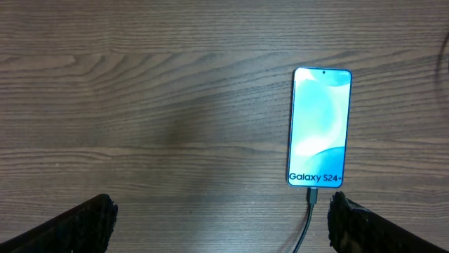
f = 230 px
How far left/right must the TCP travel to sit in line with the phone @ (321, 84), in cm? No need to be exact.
right 13 cm
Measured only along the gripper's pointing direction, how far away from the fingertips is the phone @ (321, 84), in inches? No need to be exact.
approximately 9 in
